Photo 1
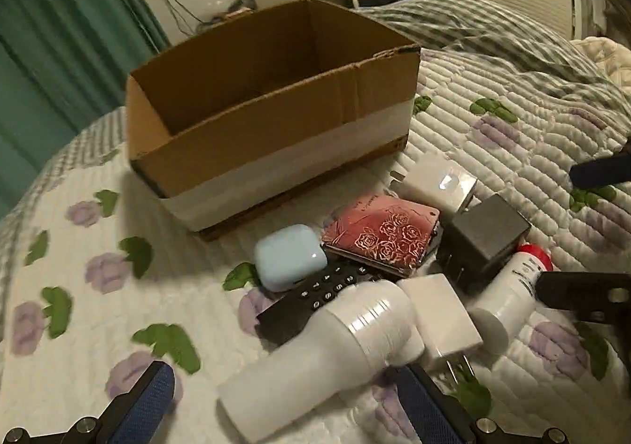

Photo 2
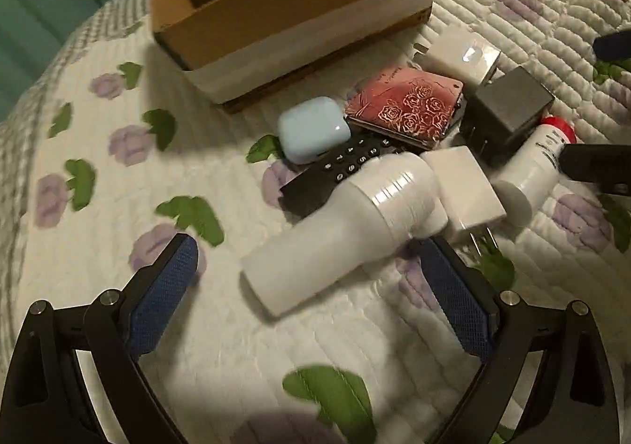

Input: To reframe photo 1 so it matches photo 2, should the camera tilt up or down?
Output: down
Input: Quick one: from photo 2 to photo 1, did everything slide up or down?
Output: down
